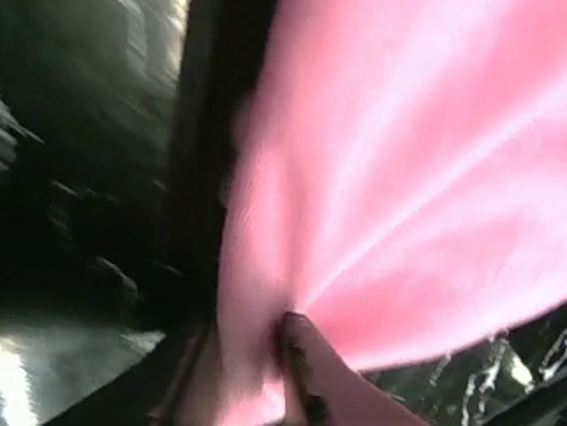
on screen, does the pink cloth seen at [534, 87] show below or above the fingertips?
In the photo, the pink cloth seen at [534, 87] is above the fingertips.

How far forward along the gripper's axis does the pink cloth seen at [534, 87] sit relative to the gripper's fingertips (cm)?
Around 5.2 centimetres forward.

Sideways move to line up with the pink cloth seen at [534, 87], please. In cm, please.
Best guess: 6.8 centimetres to the right.

